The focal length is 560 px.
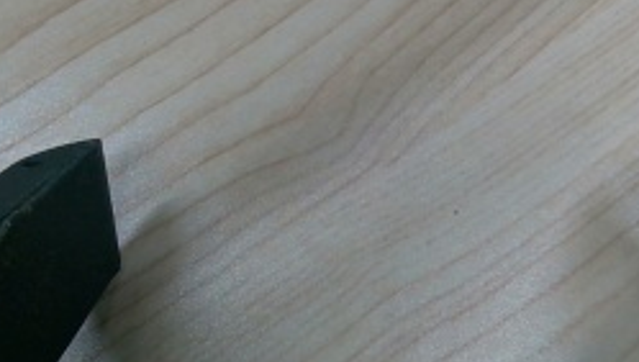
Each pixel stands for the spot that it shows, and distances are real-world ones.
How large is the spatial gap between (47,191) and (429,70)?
0.338 ft

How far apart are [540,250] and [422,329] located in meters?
0.035

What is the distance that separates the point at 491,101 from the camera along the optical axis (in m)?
0.147

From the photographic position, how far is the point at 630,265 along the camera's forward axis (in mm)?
131

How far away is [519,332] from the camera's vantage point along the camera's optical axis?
0.414 ft

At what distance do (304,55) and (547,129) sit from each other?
0.068 m

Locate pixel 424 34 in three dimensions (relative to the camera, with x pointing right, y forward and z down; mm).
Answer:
(30, 155, -41)

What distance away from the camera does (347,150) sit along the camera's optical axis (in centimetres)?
14.3

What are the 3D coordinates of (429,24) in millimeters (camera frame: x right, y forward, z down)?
(32, 156, -45)

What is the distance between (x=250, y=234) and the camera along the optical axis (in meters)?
0.136

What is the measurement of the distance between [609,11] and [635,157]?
0.046 metres

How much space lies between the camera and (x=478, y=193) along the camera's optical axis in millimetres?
138

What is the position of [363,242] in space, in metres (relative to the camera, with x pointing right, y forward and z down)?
(0.011, 0.135, 0.015)

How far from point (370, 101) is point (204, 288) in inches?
2.50

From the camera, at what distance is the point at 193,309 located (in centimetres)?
13.0

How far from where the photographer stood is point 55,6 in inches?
6.35

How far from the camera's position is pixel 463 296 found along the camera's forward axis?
130 millimetres

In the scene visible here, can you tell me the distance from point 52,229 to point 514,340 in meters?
0.098
